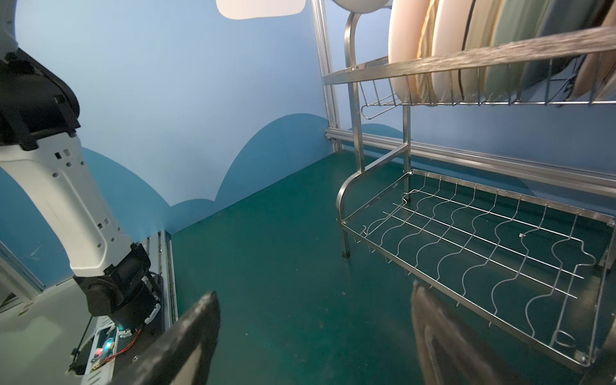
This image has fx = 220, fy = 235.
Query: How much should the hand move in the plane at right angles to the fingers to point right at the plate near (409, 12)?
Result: 10.1cm to the right / 12.7cm up.
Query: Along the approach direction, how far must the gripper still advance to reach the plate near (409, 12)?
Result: Roughly 19.6cm.
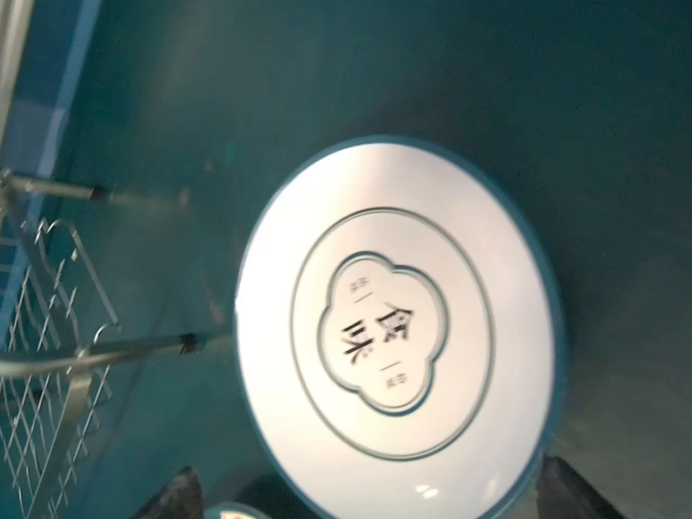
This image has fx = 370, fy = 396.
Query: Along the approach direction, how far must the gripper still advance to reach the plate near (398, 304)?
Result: Roughly 11.3cm.
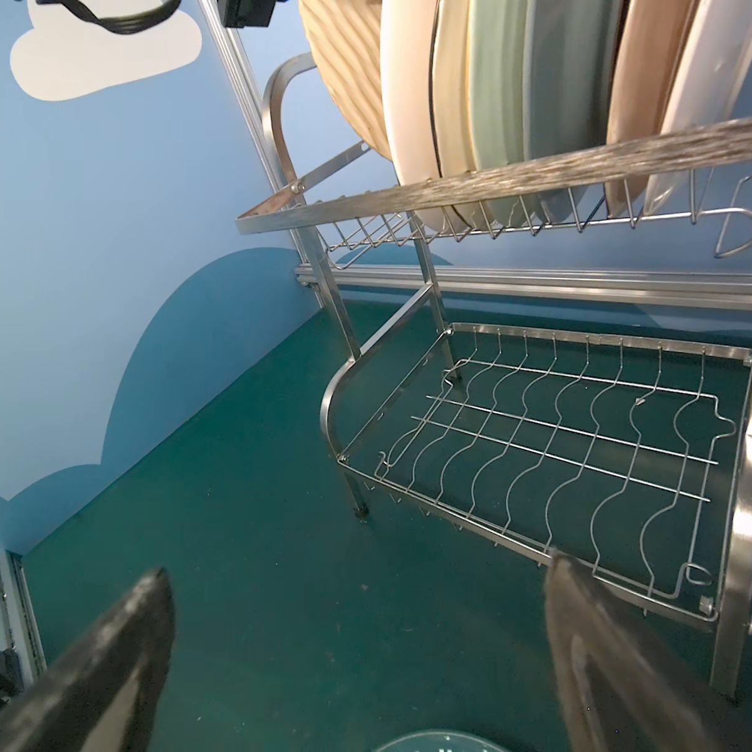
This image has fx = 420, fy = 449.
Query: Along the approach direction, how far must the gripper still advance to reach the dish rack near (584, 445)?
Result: Roughly 29.0cm.
